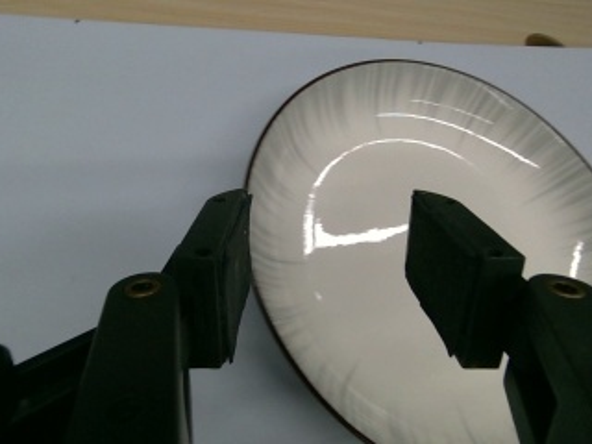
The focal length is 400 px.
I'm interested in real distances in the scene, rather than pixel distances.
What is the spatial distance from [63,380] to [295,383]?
0.325 ft

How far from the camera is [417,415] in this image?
0.151 m

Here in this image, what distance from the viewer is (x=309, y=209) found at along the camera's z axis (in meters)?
0.176

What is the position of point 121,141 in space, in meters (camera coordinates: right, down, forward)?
(-0.077, -0.036, 0.178)

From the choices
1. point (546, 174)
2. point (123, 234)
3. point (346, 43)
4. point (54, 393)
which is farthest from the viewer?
point (346, 43)

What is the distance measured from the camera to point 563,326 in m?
0.063

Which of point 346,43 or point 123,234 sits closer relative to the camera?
point 123,234

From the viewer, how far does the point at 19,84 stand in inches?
7.03

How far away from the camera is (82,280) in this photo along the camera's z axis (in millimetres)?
150

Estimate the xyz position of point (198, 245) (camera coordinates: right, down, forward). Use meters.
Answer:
(-0.020, 0.005, 0.081)

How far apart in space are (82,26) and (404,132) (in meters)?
0.170

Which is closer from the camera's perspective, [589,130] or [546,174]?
[546,174]

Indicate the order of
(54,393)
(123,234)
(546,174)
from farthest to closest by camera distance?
1. (546,174)
2. (123,234)
3. (54,393)

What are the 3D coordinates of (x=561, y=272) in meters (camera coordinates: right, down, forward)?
(0.132, 0.025, 0.196)

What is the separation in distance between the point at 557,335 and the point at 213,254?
0.060 meters

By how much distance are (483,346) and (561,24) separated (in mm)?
395

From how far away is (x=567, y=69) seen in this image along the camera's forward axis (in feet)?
0.911

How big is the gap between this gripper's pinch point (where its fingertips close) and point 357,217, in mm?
73

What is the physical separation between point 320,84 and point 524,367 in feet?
0.460

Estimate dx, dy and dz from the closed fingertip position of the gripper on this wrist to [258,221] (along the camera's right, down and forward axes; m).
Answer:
(-0.026, -0.002, 0.039)

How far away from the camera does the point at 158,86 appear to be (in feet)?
0.643

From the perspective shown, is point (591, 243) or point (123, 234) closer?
point (123, 234)

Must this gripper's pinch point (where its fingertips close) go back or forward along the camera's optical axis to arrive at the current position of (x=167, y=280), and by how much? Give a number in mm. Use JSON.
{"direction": "back", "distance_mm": 36}

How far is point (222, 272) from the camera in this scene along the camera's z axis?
80mm

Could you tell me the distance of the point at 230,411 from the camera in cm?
14.2

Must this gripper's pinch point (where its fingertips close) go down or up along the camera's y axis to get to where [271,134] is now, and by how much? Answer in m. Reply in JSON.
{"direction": "up", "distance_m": 0.037}

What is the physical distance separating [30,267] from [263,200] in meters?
0.088
